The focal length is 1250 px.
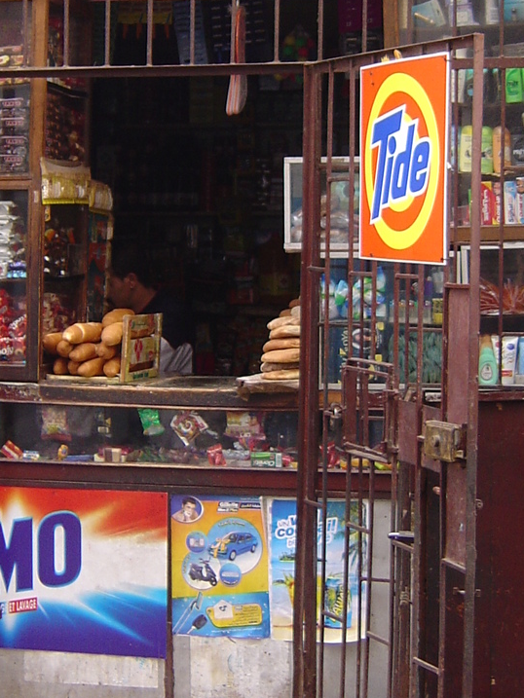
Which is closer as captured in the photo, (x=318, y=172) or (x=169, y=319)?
(x=318, y=172)

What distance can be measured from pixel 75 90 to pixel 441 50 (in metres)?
1.89

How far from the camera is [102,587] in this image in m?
4.94

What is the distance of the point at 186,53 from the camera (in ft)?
17.4

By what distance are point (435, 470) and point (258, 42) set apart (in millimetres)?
2511

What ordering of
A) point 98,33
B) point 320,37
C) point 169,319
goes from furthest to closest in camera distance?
point 169,319
point 98,33
point 320,37

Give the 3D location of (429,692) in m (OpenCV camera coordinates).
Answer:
(0.61, 1.25, 4.73)

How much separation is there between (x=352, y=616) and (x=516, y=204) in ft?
5.42

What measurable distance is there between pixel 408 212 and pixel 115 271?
3.62 metres

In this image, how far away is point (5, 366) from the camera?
494 cm

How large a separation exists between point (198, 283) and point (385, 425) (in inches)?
154

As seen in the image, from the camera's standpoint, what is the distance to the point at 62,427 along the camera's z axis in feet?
16.4

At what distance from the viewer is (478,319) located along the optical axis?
371 cm

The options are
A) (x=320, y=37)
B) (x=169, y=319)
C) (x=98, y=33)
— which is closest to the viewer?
(x=320, y=37)

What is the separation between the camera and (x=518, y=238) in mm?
4507

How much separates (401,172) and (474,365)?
28.6 inches

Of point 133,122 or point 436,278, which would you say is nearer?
point 436,278

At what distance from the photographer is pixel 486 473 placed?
4.55 meters

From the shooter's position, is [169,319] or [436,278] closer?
[436,278]

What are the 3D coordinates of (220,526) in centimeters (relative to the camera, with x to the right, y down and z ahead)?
(-16, 68, 487)

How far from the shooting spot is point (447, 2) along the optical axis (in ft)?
15.0

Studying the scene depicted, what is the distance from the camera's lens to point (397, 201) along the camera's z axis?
159 inches

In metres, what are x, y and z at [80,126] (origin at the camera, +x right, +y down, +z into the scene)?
(-0.79, -0.96, 5.32)
